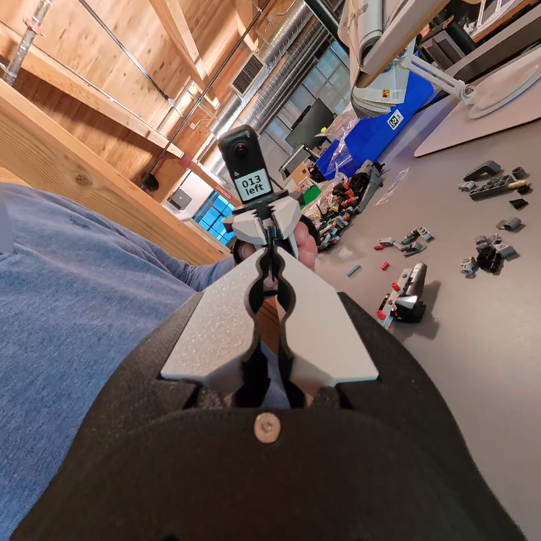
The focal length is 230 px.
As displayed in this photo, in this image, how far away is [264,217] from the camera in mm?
259

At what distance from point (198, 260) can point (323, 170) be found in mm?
547

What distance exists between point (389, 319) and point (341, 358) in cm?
15.9

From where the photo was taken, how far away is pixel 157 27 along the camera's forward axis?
9.167 ft

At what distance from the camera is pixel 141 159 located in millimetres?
4399

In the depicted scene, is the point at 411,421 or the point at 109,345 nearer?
the point at 411,421

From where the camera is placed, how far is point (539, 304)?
0.458ft

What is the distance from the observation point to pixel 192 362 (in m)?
0.067

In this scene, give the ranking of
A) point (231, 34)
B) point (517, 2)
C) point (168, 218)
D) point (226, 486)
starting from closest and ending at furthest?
point (226, 486) → point (168, 218) → point (517, 2) → point (231, 34)

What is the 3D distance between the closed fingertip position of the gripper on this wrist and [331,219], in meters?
0.368

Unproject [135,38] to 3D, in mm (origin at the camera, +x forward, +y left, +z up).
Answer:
(2664, 1583, 2724)

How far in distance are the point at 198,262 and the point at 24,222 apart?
1.930ft

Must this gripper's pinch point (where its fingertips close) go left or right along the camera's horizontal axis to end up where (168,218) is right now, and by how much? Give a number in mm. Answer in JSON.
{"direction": "left", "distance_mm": 380}

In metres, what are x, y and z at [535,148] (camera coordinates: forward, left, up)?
(0.218, -0.255, 0.118)

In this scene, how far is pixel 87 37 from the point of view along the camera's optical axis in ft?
7.373

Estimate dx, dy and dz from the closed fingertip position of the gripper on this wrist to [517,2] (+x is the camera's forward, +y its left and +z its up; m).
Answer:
(1.080, -1.342, 1.439)

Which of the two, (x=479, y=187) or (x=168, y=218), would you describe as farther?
(x=168, y=218)

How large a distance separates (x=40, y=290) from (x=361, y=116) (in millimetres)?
628

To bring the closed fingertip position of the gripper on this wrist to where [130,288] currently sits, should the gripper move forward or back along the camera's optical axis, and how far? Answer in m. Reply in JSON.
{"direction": "forward", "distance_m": 0.105}

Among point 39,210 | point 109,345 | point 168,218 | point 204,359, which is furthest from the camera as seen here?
point 168,218

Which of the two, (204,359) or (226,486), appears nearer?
(226,486)

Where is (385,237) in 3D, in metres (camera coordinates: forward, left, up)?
(0.311, -0.157, 0.045)

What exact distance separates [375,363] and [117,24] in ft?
12.676

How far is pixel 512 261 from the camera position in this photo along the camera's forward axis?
6.60 inches

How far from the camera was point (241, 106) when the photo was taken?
4398mm

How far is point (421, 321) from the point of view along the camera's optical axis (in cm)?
19.4

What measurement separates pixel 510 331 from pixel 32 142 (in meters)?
1.121
